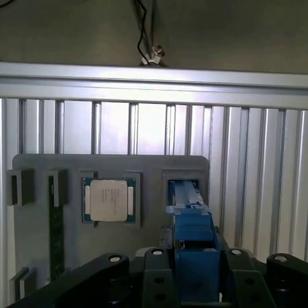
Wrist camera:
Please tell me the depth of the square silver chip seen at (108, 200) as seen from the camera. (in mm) 255
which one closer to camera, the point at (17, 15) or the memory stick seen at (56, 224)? memory stick seen at (56, 224)
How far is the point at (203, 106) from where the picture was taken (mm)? 268
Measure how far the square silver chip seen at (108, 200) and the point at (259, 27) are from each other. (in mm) 1100
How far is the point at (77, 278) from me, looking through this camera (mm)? 88
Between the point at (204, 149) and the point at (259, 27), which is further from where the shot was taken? point at (259, 27)
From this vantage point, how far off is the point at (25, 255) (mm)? 277
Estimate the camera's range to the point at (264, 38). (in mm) 1044
